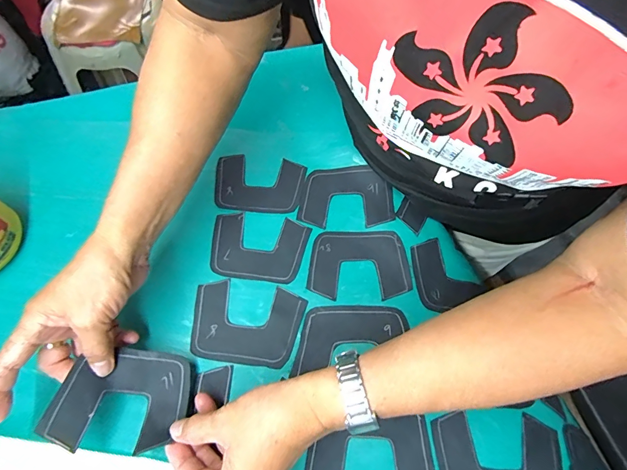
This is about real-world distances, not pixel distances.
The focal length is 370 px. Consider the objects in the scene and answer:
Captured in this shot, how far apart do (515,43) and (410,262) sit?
0.255 m

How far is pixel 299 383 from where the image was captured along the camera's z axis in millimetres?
267

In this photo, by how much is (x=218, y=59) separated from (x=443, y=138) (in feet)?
0.669

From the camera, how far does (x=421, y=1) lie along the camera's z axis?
175 mm

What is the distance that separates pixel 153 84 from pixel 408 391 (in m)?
0.300

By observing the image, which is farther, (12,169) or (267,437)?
(12,169)

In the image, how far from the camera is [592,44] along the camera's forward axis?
0.154m

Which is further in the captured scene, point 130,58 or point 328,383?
point 130,58

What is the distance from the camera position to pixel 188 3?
279 millimetres

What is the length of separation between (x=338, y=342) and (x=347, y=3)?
27.8 centimetres

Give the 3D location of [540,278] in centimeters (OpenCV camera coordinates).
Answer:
(15.4, 2.9, 25.3)

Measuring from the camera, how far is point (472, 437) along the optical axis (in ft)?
1.043

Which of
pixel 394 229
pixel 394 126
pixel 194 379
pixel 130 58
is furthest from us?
pixel 130 58

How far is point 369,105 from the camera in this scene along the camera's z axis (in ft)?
0.835

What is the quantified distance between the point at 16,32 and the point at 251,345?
5.557 feet

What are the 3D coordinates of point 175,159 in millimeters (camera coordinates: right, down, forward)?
(-116, -64, 314)

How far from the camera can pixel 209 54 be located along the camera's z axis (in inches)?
12.20

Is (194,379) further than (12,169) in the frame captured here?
No

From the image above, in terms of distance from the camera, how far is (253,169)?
455 mm

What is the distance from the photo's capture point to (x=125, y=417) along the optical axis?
1.082 feet

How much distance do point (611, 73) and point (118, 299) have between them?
32.9 centimetres

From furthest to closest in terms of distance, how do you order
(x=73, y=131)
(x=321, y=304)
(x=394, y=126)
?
(x=73, y=131)
(x=321, y=304)
(x=394, y=126)

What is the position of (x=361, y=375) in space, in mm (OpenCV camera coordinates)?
(33, 97, 259)
